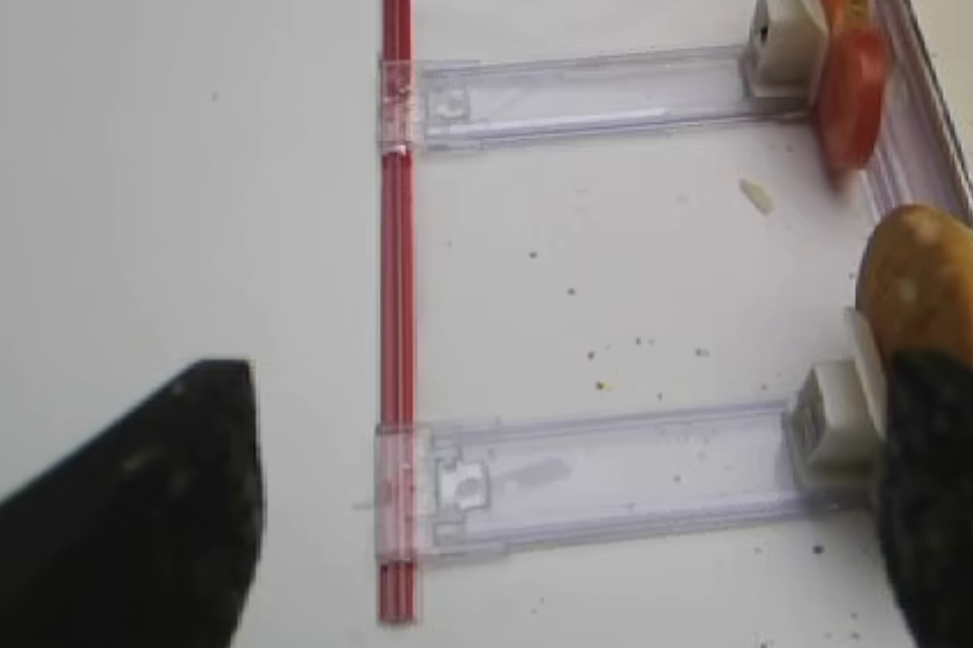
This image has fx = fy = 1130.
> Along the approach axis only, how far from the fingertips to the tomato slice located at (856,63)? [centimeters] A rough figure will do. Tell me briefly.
Approximately 23cm.
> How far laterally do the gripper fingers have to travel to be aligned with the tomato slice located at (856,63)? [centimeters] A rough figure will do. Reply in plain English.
9cm to the right to line up with the tomato slice located at (856,63).
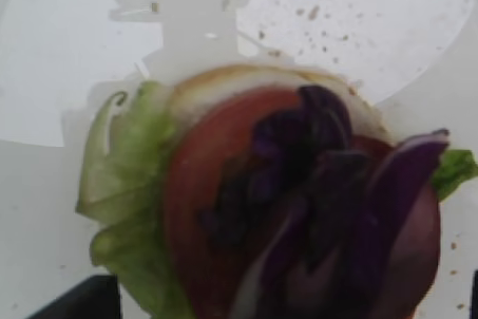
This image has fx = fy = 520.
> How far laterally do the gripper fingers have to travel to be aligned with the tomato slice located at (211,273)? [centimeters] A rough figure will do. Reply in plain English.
2cm to the left to line up with the tomato slice located at (211,273).
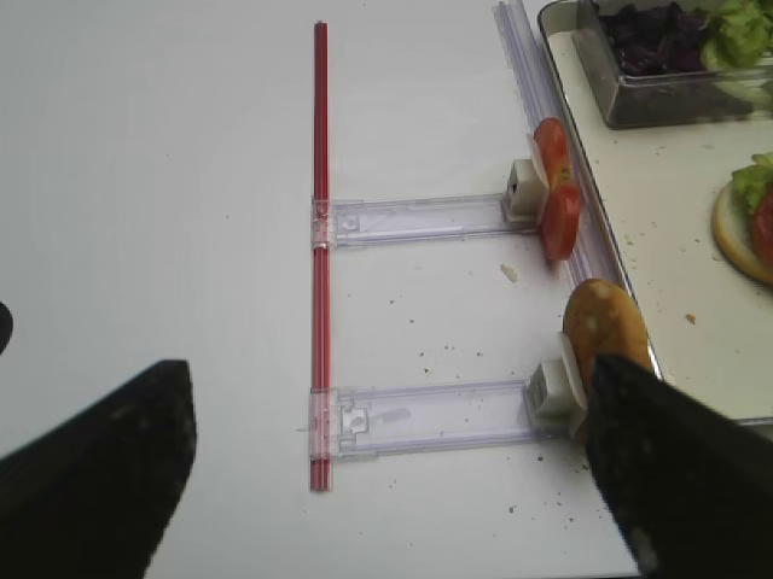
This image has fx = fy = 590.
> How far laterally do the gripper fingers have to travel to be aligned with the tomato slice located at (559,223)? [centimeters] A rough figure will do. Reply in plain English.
10cm to the right to line up with the tomato slice located at (559,223).
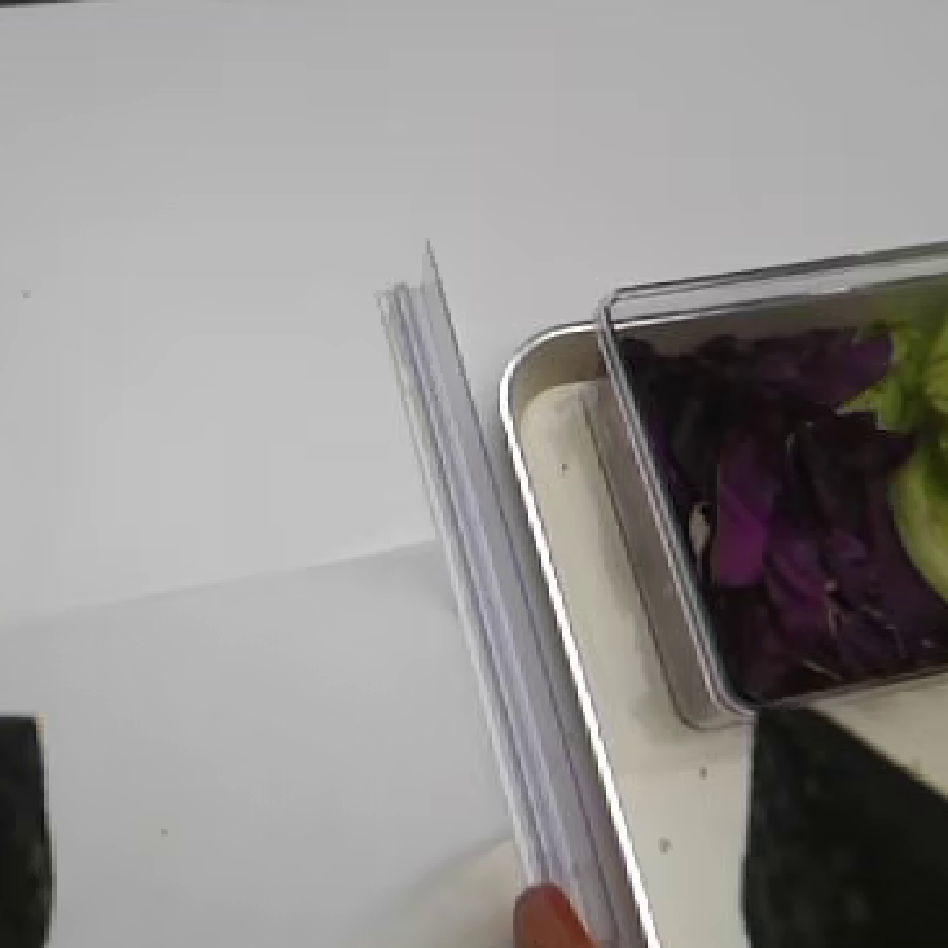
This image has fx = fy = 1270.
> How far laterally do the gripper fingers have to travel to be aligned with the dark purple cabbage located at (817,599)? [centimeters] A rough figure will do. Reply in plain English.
13cm to the right to line up with the dark purple cabbage located at (817,599).
